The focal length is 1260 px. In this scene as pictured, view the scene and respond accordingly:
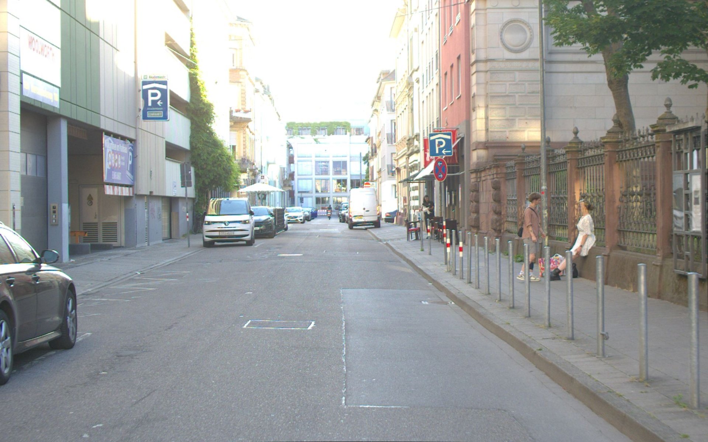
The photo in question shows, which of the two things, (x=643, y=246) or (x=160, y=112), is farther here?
(x=160, y=112)

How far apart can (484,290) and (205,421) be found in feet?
44.2

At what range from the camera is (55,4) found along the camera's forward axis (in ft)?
105

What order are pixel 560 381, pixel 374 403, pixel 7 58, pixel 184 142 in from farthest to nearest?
pixel 184 142 → pixel 7 58 → pixel 560 381 → pixel 374 403

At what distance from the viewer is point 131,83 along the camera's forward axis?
1696 inches

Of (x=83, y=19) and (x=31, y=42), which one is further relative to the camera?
(x=83, y=19)

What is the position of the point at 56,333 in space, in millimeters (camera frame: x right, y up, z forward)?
(-2997, -1180, 12832)

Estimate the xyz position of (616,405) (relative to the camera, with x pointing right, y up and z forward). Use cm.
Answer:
(199, -142, 952)

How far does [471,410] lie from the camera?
9.74 m

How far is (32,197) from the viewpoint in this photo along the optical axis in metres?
28.3

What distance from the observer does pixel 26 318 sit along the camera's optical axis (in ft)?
37.8

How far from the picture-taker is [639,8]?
794 inches

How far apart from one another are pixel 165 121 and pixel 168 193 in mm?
3238

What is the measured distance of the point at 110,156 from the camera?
153 feet

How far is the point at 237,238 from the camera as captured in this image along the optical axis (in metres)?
48.4

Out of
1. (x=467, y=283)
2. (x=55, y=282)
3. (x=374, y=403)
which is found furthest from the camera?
(x=467, y=283)

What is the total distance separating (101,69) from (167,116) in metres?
8.98

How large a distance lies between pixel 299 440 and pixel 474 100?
3541cm

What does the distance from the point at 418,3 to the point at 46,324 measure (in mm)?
65390

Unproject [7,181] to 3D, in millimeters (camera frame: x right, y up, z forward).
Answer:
(-7453, 746, 27336)

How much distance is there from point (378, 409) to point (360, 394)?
0.83m

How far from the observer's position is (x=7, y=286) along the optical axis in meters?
10.9

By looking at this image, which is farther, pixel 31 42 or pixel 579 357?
pixel 31 42
